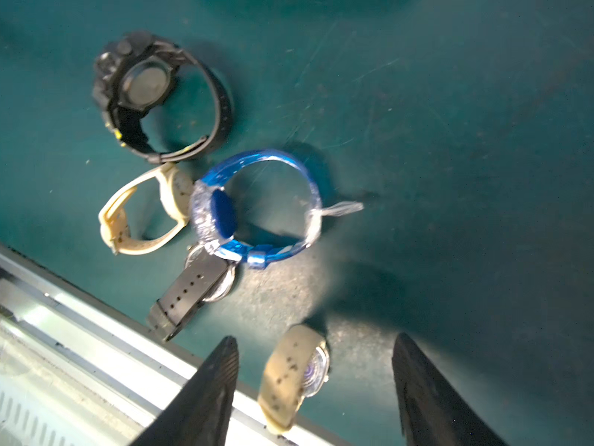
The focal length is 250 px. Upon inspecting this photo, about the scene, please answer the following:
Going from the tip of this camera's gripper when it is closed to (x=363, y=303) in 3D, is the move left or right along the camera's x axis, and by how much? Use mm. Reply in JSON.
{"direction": "right", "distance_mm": 38}

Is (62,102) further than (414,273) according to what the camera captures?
Yes

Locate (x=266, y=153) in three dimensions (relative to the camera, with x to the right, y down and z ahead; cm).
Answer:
(-1.9, -4.2, 16.1)

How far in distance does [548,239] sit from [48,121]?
1.267 feet

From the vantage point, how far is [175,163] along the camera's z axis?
0.626 feet

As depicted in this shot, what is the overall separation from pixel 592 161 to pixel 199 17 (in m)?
0.27

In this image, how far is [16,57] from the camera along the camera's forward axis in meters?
0.24

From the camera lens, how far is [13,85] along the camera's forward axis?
24.4 centimetres

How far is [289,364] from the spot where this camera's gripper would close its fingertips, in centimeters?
5.2

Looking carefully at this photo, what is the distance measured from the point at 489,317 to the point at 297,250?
0.379ft

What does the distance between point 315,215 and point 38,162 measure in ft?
0.86

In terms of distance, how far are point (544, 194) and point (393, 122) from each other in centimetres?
9.1

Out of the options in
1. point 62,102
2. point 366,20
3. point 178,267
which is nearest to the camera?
point 366,20

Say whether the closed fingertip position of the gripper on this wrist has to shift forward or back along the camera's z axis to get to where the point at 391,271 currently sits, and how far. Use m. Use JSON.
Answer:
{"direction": "forward", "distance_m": 0.057}

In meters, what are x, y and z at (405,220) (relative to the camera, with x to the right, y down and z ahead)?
(0.067, -0.001, 0.151)

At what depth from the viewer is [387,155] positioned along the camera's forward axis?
0.15 metres

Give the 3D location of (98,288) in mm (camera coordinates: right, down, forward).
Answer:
(-163, 50, 216)

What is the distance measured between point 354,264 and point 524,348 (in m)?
0.10

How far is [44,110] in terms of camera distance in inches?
9.16

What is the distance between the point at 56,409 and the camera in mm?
224

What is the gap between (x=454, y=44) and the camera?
0.14 meters

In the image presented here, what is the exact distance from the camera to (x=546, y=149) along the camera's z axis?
0.430 feet

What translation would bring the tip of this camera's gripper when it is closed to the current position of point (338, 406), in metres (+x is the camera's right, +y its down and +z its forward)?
(0.022, 0.061, 0.065)

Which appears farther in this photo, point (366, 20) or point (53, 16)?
point (53, 16)

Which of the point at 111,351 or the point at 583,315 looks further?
the point at 111,351

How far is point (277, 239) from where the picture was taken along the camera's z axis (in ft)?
0.56

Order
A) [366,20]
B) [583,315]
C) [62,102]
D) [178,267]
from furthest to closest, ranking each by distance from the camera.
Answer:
[62,102] > [178,267] > [366,20] > [583,315]
